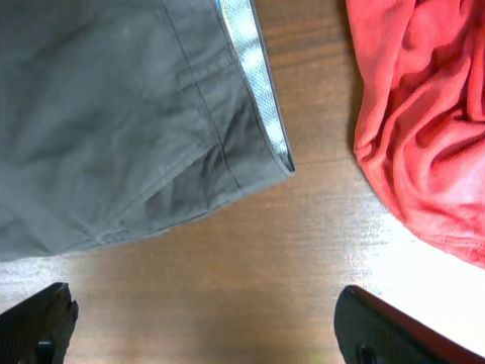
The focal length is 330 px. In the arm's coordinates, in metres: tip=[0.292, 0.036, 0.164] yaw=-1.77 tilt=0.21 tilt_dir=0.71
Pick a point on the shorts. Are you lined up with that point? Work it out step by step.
Shorts: at (66, 131)
Going straight down, the gripper lands at: (241, 165)
Offset right in the image ~ -0.146 m
Offset up in the image ~ 0.021 m
Image right, in the arm's axes = (cos(yaw), sin(yaw)) = (cos(-1.77), sin(-1.77)) = (-0.198, -0.980)
Image up, in the arm's axes = (-sin(yaw), cos(yaw)) = (0.980, -0.198)
Move = offset right * image right + offset up * image up = -0.146 * (-0.198, -0.980) + 0.021 * (0.980, -0.198) = (0.049, 0.139) m
Target = tip + move = (0.292, 0.036) + (0.049, 0.139) = (0.341, 0.175) m
Distance to move = sqrt(0.049**2 + 0.139**2) = 0.147 m
Lined up (within 0.02 m)? 0.147 >= 0.02, so no
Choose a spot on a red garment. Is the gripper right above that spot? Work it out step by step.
Red garment: at (440, 111)
Going straight down, the gripper lands at: (241, 165)
Offset right in the image ~ 0.121 m
Offset up in the image ~ 0.044 m
Image right, in the arm's axes = (cos(yaw), sin(yaw)) = (cos(-1.77), sin(-1.77)) = (-0.198, -0.980)
Image up, in the arm's axes = (-sin(yaw), cos(yaw)) = (0.980, -0.198)
Move = offset right * image right + offset up * image up = 0.121 * (-0.198, -0.980) + 0.044 * (0.980, -0.198) = (0.019, -0.127) m
Target = tip + move = (0.292, 0.036) + (0.019, -0.127) = (0.311, -0.091) m
Distance to move = sqrt(0.019**2 + (-0.127)**2) = 0.128 m
Lined up (within 0.02 m)? 0.128 >= 0.02, so no
